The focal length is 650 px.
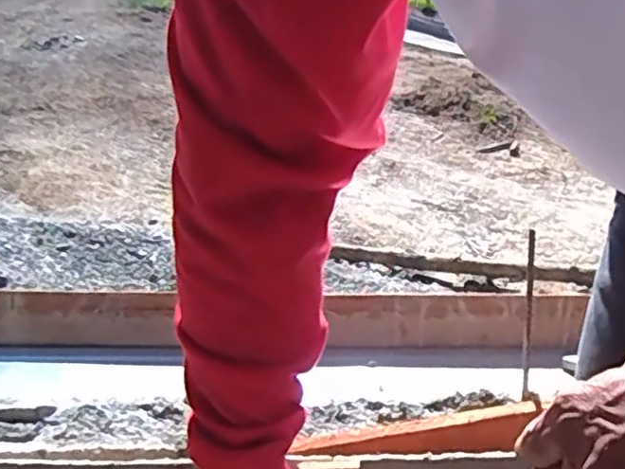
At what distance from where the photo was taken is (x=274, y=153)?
1.056ft

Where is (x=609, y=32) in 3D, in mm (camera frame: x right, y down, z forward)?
(100, -68, 215)

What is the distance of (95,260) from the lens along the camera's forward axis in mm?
1828

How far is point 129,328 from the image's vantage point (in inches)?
32.14

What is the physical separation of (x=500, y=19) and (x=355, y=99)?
0.073m

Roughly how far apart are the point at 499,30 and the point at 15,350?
754 mm

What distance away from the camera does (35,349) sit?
817mm

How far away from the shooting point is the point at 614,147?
24.4 cm

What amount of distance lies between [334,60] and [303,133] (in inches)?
2.80

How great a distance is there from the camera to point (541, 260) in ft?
6.914

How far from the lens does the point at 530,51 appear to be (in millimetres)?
234

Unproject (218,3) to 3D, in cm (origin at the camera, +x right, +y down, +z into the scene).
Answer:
(-3.9, -9.8, 28.1)

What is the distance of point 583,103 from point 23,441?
21.90 inches

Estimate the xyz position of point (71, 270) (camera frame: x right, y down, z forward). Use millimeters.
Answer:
(-624, 94, 1740)

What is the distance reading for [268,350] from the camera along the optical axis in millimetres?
385

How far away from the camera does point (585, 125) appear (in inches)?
9.64
